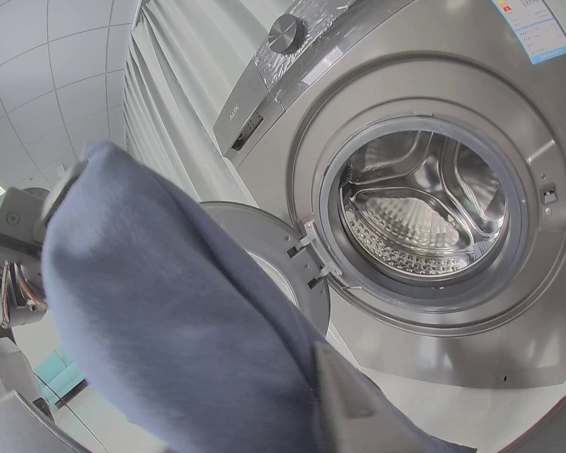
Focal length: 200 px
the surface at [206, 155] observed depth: 1.26 m.
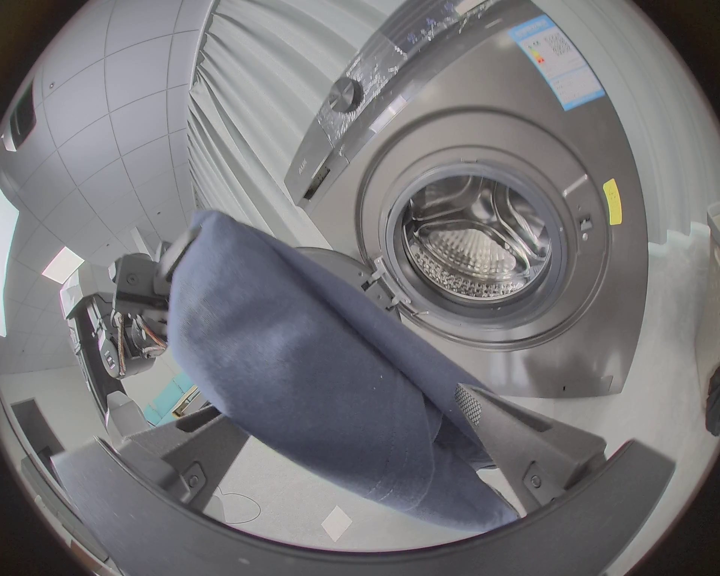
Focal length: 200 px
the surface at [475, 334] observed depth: 0.39 m.
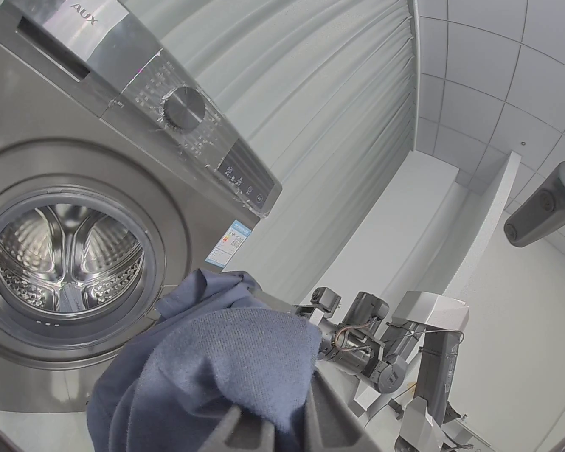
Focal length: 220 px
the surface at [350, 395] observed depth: 1.66 m.
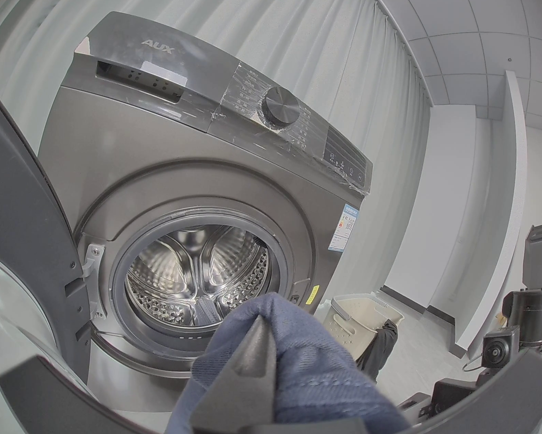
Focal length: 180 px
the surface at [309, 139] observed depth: 0.28 m.
